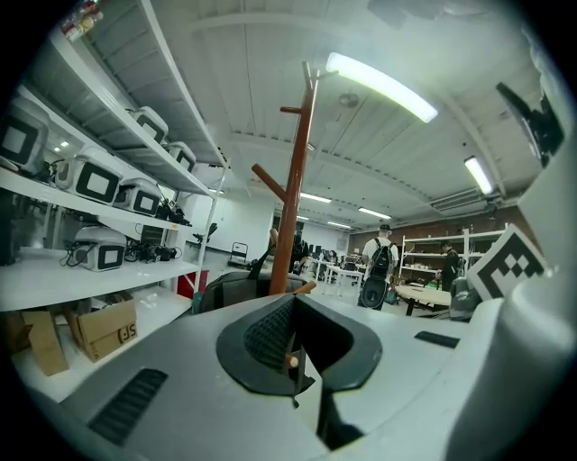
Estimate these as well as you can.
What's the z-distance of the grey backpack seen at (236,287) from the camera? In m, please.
approx. 0.23 metres
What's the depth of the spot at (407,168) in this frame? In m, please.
approx. 1.96 metres
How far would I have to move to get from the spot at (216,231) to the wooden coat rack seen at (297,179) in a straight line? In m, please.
approx. 5.06 metres
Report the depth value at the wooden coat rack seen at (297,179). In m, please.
approx. 0.26 metres
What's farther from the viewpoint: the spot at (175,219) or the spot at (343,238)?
the spot at (343,238)
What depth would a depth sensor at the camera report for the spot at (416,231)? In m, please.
approx. 3.52 metres
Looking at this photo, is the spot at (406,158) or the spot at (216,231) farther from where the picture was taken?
the spot at (216,231)
